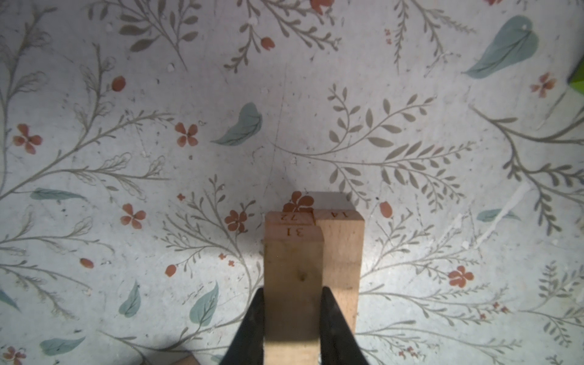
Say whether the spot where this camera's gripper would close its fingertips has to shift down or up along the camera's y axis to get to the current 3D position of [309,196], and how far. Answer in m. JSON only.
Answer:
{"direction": "up", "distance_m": 0.044}

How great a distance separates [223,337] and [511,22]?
0.22m

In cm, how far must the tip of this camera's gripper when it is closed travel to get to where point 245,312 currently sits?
5.1

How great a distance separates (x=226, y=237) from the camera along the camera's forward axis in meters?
0.12

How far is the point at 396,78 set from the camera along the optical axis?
10.0 cm

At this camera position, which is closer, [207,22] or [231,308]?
[207,22]

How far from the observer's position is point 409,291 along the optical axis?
0.12 metres

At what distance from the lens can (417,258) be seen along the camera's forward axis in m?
0.12

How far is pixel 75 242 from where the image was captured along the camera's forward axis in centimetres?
11.9

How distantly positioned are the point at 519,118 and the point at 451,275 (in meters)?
0.09

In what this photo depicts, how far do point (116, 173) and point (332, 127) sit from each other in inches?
4.62

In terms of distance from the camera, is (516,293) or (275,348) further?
(516,293)

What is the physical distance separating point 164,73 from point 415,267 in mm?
167

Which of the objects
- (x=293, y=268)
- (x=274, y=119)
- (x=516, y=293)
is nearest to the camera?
(x=293, y=268)

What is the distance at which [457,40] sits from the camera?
97 millimetres

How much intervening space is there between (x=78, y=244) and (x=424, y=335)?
0.22 meters

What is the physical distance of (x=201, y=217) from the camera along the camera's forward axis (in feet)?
0.38

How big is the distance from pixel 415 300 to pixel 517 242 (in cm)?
6.5

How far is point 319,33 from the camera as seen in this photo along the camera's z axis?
9.6 cm

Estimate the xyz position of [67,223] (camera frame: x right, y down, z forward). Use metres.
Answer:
(-0.128, 0.021, 0.116)

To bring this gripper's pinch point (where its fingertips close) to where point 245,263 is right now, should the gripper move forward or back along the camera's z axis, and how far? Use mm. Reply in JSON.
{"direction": "forward", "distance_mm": 27}

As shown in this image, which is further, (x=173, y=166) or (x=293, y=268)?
(x=173, y=166)

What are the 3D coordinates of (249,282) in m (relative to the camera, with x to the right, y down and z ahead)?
(-0.026, 0.056, 0.124)

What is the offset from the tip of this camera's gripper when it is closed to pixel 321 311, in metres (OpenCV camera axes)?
(0.013, 0.000, -0.007)

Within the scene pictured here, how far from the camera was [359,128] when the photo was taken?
105 mm

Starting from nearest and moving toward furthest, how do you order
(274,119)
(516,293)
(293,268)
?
1. (293,268)
2. (274,119)
3. (516,293)

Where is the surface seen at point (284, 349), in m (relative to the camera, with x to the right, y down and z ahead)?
(-0.003, 0.071, 0.093)
